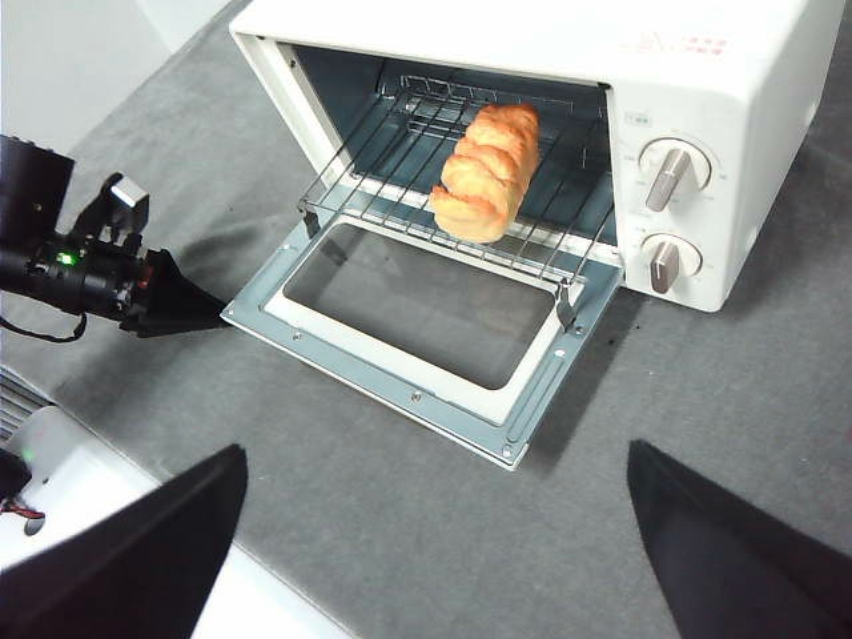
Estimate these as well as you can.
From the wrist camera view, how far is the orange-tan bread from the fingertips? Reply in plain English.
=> Around 12.2 inches to the orange-tan bread.
